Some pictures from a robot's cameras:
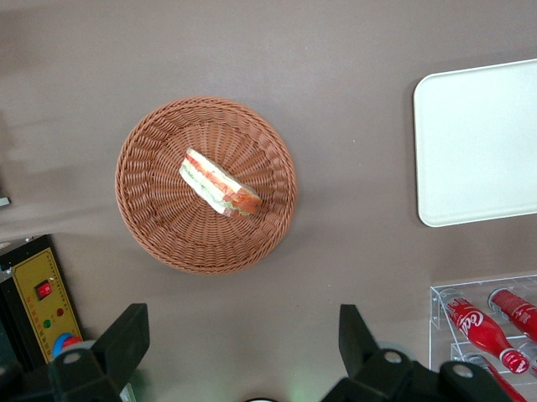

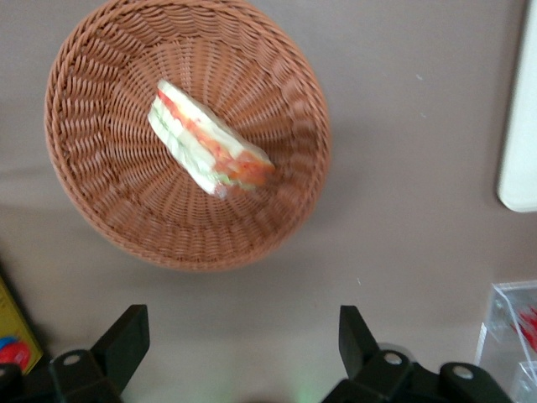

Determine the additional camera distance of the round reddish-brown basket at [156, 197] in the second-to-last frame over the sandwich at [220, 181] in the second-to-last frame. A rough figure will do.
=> 9 centimetres
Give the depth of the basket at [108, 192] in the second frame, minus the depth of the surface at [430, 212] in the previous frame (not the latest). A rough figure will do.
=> -20 centimetres
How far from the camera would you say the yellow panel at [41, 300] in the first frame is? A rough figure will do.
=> 55 centimetres
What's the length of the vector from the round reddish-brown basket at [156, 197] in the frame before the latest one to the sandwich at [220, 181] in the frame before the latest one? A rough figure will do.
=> 16 centimetres
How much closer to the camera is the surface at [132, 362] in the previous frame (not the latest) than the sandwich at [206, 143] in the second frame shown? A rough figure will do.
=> 16 centimetres
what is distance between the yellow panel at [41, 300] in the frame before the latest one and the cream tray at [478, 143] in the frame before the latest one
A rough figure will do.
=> 80 centimetres
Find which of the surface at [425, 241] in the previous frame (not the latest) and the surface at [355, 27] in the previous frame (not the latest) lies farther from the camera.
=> the surface at [425, 241] in the previous frame (not the latest)
